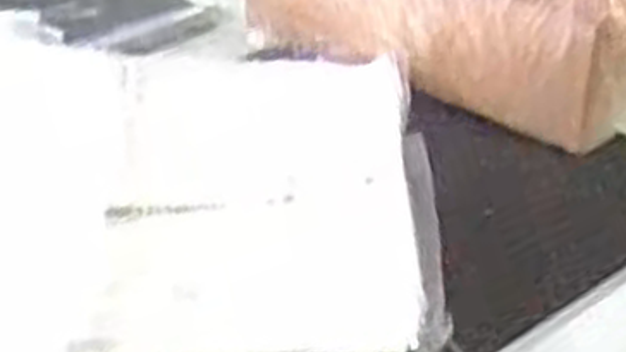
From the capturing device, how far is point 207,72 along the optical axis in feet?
2.21

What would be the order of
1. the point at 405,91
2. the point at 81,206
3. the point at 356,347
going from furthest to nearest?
1. the point at 405,91
2. the point at 81,206
3. the point at 356,347

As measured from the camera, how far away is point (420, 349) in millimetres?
528

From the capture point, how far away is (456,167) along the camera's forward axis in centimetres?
64.6

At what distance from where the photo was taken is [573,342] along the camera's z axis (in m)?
0.57

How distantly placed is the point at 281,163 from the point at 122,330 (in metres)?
0.12

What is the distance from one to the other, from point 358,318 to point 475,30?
0.573 ft

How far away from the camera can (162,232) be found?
0.57m

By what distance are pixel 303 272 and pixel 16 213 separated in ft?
0.42

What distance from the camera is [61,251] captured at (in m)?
0.56

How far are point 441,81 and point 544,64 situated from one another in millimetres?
57

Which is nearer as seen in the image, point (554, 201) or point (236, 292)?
point (236, 292)

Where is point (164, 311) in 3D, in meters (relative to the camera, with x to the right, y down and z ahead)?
(-0.058, 0.053, 0.538)

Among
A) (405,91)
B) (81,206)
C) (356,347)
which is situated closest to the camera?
(356,347)

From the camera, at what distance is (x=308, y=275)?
55.0 cm

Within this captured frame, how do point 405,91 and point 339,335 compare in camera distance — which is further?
point 405,91

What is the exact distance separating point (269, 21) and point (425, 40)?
0.318 ft

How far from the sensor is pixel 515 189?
65.8 centimetres

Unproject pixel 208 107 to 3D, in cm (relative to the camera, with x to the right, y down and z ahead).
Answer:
(-5.0, -3.4, 65.1)

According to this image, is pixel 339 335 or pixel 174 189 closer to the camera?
pixel 339 335

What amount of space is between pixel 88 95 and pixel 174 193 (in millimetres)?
86

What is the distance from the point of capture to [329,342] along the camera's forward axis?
52.5cm

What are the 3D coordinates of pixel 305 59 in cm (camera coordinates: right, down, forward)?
(-0.4, -6.0, 68.6)
